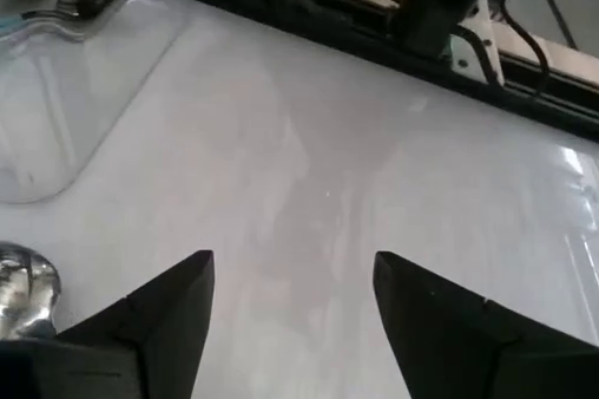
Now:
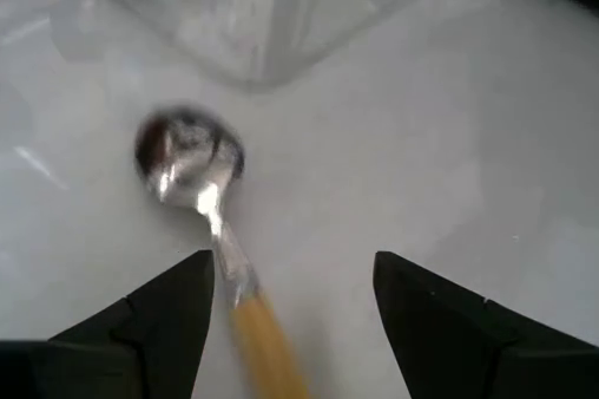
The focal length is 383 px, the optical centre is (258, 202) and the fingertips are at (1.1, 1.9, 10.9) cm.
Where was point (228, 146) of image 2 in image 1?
[41, 269]
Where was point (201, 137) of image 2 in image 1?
[13, 264]
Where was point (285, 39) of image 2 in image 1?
[61, 157]
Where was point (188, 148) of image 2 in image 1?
[5, 278]
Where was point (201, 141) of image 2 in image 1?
[15, 267]
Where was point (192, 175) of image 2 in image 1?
[19, 304]
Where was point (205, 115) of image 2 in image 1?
[8, 243]
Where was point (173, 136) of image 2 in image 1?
out of view
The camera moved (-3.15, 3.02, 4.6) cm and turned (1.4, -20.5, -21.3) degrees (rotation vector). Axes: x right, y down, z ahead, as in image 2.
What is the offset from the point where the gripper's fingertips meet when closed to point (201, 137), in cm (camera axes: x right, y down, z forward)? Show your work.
Same point in image 1: (13, 264)
Lens distortion: small
Without the rotation = (13, 264) rotated by (-1.4, 20.5, 21.3) degrees = (167, 207)
Parallax in y = 207 − 137 = 70 px
Pixels from centre = 207 − 202 = 5 px
Depth = (focal length × move down − pixels from centre × move ahead) ÷ parallax = (383 × 3.02 − 5 × 4.6) ÷ 70 = (1156.66 − 23) ÷ 70 = 1133.66 ÷ 70 = 16.2 cm
Right of the camera = (x − centre x) × depth ÷ focal length = (201 − 258) × 16.2 ÷ 383 = -2.4 cm
Down from the camera = (y − centre y) × depth ÷ focal length = (137 − 202) × 16.2 ÷ 383 = -2.7 cm
Offset = (right, down, depth) − fingertips = (-2.4, -2.7, 16.2) − (1.1, 1.9, 10.9) = (-3.5, -4.6, 5.3) cm
Would the fingertips close on that exact spot? no
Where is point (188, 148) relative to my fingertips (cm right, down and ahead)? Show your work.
Same point in image 1: (5, 278)
Lens distortion: small
Without the rotation = (5, 278) rotated by (-1.4, 20.5, 21.3) degrees = (157, 216)
Parallax in y = 216 − 148 = 68 px
Pixels from centre = 216 − 202 = 14 px
Depth = (focal length × move down − pixels from centre × move ahead) ÷ parallax = (383 × 3.02 − 14 × 4.6) ÷ 68 = (1156.66 − 64.4) ÷ 68 = 1092.26 ÷ 68 = 16.1 cm
Right of the camera = (x − centre x) × depth ÷ focal length = (188 − 258) × 16.1 ÷ 383 = -2.9 cm
Down from the camera = (y − centre y) × depth ÷ focal length = (148 − 202) × 16.1 ÷ 383 = -2.3 cm
Offset = (right, down, depth) − fingertips = (-2.9, -2.3, 16.1) − (1.1, 1.9, 10.9) = (-4.0, -4.2, 5.2) cm
Would the fingertips close on that exact spot? no
